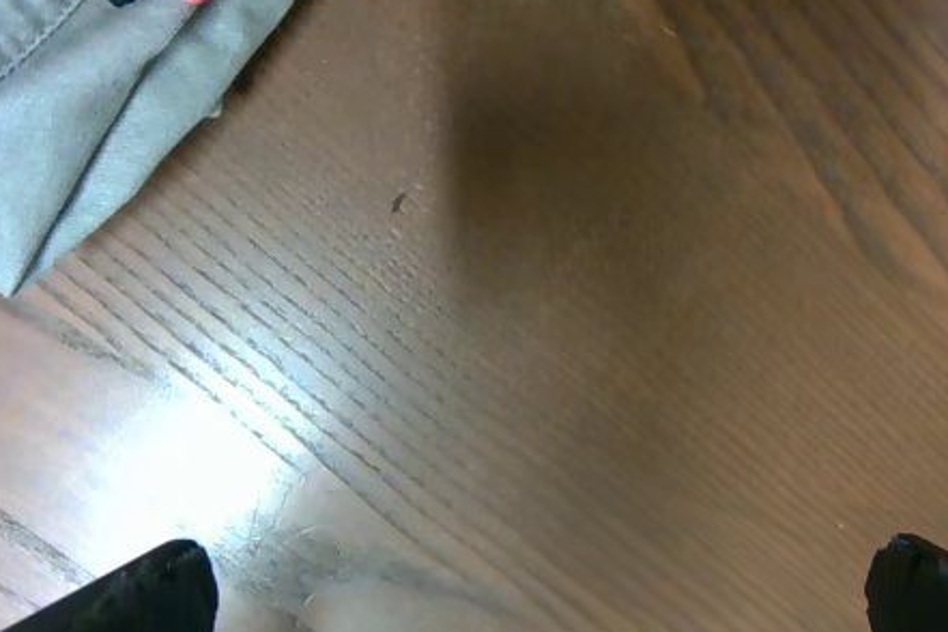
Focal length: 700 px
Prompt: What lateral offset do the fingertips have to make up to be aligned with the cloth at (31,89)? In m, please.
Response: 0.119 meters left

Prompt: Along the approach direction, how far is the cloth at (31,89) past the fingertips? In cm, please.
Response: 9.7 centimeters

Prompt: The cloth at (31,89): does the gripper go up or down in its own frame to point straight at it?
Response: up

